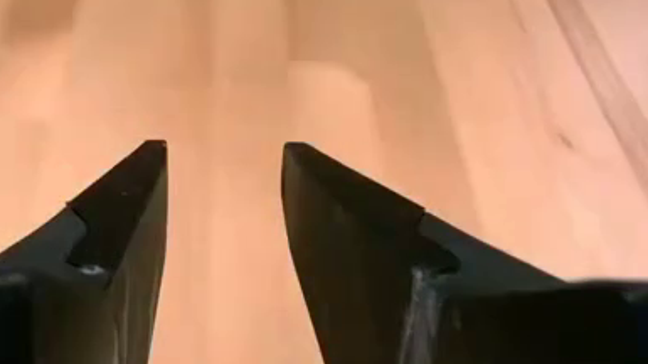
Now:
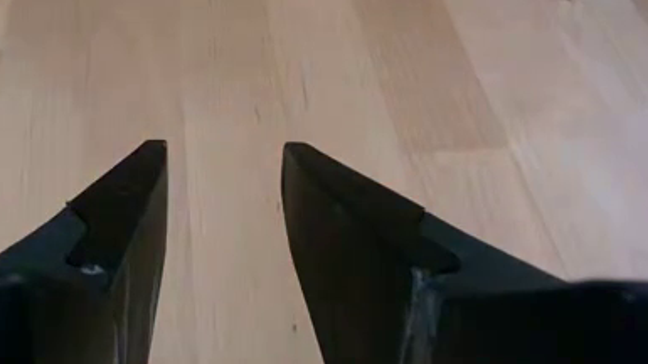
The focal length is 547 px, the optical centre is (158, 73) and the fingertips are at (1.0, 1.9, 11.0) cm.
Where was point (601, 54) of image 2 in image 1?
[595, 210]
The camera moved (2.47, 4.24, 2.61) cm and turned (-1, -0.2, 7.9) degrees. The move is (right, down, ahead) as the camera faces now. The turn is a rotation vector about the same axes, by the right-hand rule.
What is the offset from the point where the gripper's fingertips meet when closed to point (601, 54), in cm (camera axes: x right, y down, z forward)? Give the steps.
Match in image 1: (595, 210)
Lens distortion: small
Corrected for the turn = (595, 210) rotated by (1, 0.2, -7.9) degrees = (611, 139)
Shift in y = 139 − 54 = 85 px
Pixels from centre = 139 − 73 = 66 px
Depth = (focal length × move down − pixels from centre × move ahead) ÷ shift = (547 × 4.24 − 66 × 2.61) ÷ 85 = (2319.28 − 172.26) ÷ 85 = 2147.02 ÷ 85 = 25.3 cm
Right of the camera ≈ 20.8 cm
Down from the camera ≈ -0.9 cm
Offset = (right, down, depth) − fingertips = (20.8, -0.9, 25.3) − (1.0, 1.9, 11.0) = (19.8, -2.8, 14.3) cm
Would the fingertips close on that exact spot? no
